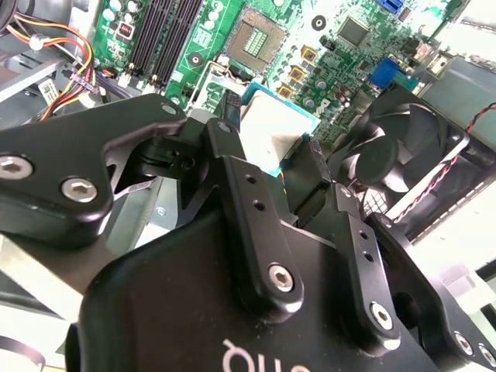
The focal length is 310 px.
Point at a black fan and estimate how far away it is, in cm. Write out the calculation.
Location: (400, 139)
Opposite edges: (366, 188), (432, 108)
Size in the image = √((432 − 366)² + (188 − 108)²) = 104 px
True size ≈ 6.4 cm
Depth = focal length × true size / size in the image = 310 × 6.4 / 104 = 19.1 cm
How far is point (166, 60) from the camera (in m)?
0.256
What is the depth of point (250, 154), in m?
0.156
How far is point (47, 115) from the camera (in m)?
0.239
